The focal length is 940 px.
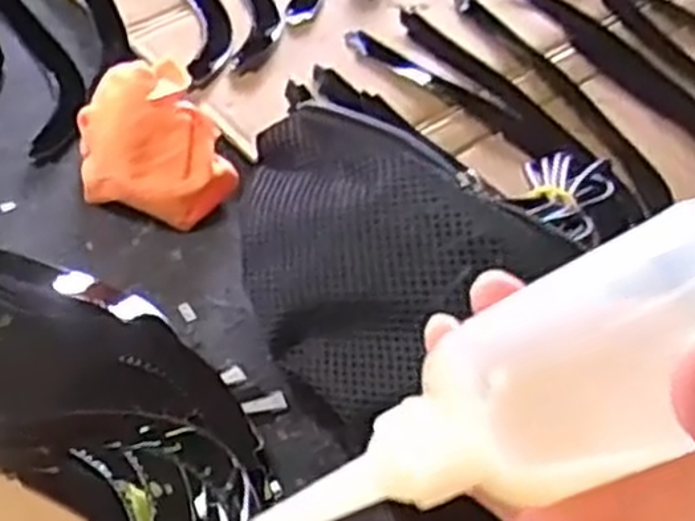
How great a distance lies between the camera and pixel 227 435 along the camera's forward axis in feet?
1.313

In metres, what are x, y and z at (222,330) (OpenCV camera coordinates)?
(-0.063, 0.035, 0.468)

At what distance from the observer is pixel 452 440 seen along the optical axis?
0.915ft

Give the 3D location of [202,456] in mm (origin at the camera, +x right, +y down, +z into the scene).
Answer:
(-62, 84, 397)

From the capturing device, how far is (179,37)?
1.908 feet

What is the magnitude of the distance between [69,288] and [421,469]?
20.7cm

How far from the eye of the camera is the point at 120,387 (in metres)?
0.406

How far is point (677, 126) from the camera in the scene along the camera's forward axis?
0.632 m

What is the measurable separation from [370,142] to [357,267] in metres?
0.061

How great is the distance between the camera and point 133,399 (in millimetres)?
405

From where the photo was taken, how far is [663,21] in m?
0.693

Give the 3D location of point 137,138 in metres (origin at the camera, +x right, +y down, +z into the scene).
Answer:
(-0.106, -0.062, 0.471)

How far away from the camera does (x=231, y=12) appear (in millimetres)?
606

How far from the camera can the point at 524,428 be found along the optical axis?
0.293 m
